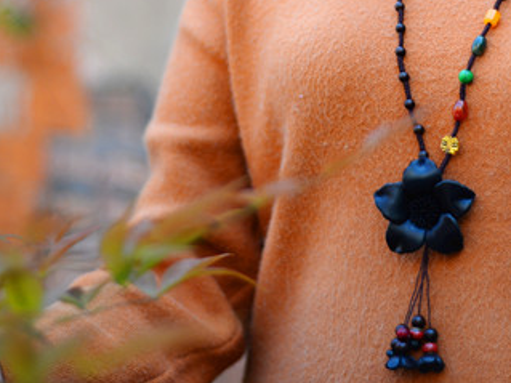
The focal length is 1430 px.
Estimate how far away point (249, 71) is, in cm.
101.8
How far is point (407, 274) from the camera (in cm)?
93.8
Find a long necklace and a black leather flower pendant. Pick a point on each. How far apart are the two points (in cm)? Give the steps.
Long necklace: at (422, 180), depth ≈ 91.4 cm
Black leather flower pendant: at (423, 209), depth ≈ 92.4 cm
Difference in the image plane ≈ 2.0 cm
Depth difference = 92.4 - 91.4 = 1.0 cm
Straight-line distance = √(difference in the image plane² + depth difference²) = √(2.0² + 1.0²) = 2.2 cm
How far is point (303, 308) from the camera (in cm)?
98.0
